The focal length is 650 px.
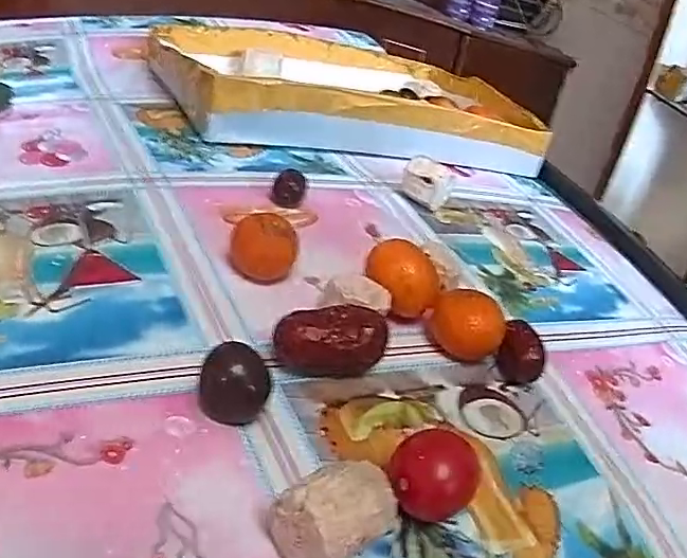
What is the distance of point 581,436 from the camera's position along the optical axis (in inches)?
10.62

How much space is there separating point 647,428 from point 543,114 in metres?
1.62

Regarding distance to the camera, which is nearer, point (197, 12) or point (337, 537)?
point (337, 537)

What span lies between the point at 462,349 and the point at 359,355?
58 millimetres

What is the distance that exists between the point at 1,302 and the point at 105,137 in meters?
0.18

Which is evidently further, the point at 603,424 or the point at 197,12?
the point at 197,12

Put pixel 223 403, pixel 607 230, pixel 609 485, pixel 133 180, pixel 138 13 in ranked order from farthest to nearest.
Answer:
1. pixel 138 13
2. pixel 607 230
3. pixel 133 180
4. pixel 609 485
5. pixel 223 403

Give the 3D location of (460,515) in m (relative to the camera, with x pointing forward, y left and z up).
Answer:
(0.212, -0.043, -0.078)

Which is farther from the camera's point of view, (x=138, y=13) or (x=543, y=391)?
(x=138, y=13)

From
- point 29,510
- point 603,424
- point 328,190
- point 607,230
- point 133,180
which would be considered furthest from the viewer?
point 607,230

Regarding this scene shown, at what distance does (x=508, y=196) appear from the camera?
484 mm

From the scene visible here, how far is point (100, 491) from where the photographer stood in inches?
6.93

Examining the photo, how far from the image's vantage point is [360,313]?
248mm

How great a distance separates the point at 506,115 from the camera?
0.57 metres

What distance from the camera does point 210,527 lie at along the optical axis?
17.8 cm

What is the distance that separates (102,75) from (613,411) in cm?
44.7

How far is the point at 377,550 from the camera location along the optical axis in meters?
0.19

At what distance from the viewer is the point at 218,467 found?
198 millimetres

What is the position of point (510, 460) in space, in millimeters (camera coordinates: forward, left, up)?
(243, -68, -66)

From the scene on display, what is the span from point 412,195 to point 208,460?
0.25m

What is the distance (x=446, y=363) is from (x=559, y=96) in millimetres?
1695

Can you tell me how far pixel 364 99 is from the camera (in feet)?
1.40

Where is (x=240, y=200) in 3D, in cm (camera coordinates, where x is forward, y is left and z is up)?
(35.2, 5.4, 4.3)
